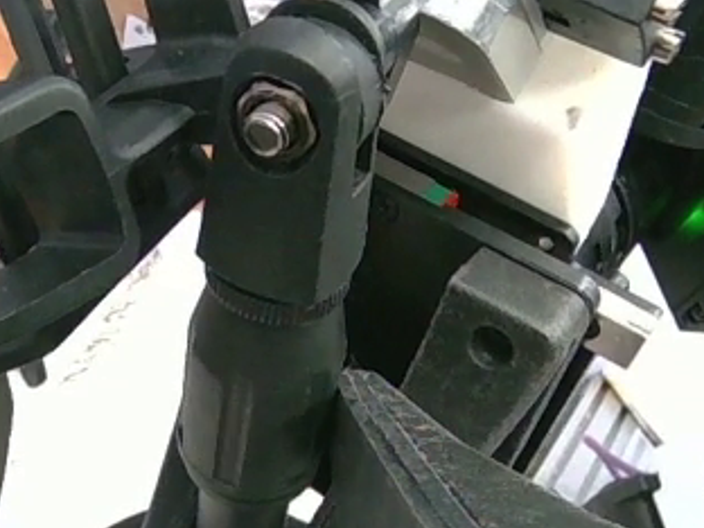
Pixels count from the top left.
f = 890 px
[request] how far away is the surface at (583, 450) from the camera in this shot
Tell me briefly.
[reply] The surface at (583, 450) has a depth from the camera of 83.5 centimeters.
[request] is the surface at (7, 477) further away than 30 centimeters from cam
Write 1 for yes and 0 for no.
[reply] 1
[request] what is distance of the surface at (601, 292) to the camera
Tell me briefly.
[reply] The surface at (601, 292) has a depth from the camera of 15.8 centimeters.
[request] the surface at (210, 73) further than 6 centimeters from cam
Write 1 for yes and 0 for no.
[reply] 1
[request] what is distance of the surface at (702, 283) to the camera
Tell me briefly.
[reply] The distance from the camera to the surface at (702, 283) is 26.1 centimeters.
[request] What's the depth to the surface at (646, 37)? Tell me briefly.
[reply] The distance between the lens and the surface at (646, 37) is 12.9 centimeters.
